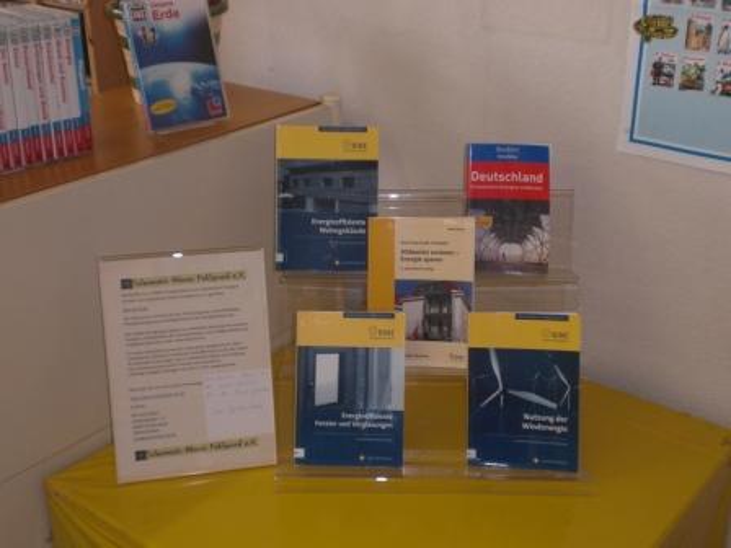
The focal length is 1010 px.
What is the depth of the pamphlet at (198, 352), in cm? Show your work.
Opposite edges: (183, 252), (183, 476)
Real span ≈ 29.5 cm
Span in the image = 476 - 252 = 224 px
Distance from the camera = focal length * real span / span in the image = 1010 * 29.5 / 224 = 133.0 cm
